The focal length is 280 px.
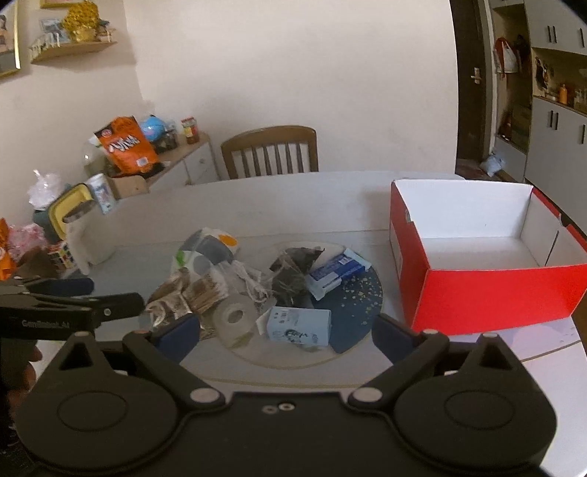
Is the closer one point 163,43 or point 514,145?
point 163,43

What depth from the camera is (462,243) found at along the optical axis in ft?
1.28

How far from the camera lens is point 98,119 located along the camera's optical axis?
2.633 feet

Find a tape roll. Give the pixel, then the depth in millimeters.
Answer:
(234, 319), 335 millimeters

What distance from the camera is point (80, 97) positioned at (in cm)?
68.9

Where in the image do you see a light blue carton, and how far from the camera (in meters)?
[299, 326], 0.286 meters

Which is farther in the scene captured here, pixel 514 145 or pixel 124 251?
pixel 514 145

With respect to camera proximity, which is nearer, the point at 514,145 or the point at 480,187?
the point at 480,187

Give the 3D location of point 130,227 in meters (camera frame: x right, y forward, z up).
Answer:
(-0.426, 0.640, 0.036)

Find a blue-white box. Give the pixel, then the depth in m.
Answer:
(336, 270), 0.368 m

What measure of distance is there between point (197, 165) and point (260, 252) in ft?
2.54

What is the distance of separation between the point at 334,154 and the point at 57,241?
3.699 ft

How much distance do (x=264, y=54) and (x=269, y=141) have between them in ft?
1.28

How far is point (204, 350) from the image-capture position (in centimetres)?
30.2

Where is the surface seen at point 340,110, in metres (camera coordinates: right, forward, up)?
(0.203, 1.110, 0.560)

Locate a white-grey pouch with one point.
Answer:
[204,250]

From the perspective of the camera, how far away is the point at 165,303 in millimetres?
294

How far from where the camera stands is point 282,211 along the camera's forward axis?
55.6cm

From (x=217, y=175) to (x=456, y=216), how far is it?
1051mm

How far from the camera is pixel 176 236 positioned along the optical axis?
0.55m

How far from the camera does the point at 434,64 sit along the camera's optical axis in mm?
951
